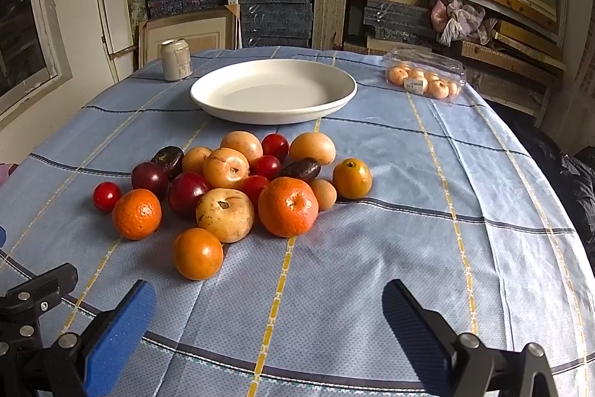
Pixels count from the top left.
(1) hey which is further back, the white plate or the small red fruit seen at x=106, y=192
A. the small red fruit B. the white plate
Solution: B
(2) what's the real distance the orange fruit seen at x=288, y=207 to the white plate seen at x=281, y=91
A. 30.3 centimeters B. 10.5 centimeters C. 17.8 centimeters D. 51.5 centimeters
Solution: A
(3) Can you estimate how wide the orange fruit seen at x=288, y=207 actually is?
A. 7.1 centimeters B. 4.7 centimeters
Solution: B
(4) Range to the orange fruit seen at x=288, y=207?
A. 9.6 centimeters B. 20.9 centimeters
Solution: B
